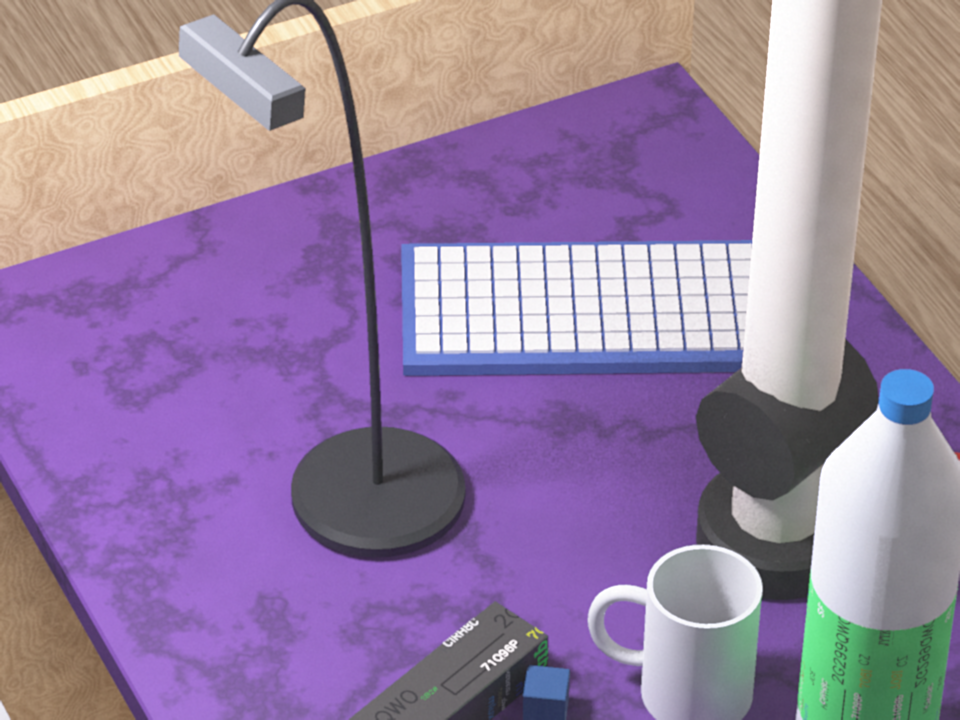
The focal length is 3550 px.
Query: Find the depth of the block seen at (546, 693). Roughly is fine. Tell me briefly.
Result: It's 7 ft away.
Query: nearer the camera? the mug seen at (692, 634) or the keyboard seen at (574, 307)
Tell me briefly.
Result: Closer: the mug
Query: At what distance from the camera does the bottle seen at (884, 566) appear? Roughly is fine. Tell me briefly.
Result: Somewhere near 7 ft.
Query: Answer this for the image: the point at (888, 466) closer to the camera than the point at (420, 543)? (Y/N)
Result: Y
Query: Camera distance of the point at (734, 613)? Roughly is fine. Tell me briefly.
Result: Depth: 7 ft.
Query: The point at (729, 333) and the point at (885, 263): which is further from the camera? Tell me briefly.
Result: That's the point at (885, 263).
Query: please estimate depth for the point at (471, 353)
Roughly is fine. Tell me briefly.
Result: Approximately 8 ft.
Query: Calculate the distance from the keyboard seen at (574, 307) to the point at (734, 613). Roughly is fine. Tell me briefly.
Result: They're about 1 ft apart.
